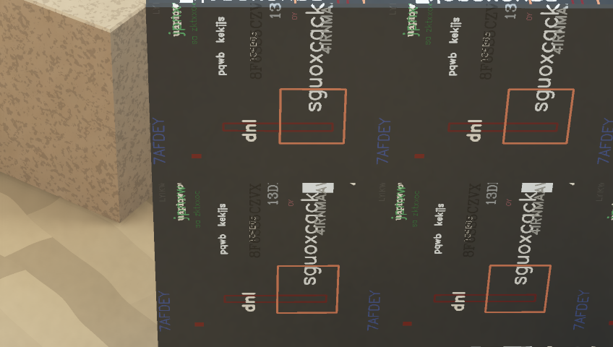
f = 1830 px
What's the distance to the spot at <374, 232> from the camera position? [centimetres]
52.9 cm
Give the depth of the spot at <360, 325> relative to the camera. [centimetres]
55.1 cm
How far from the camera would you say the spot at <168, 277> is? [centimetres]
53.7 cm
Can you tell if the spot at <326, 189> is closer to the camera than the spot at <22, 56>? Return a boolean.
true
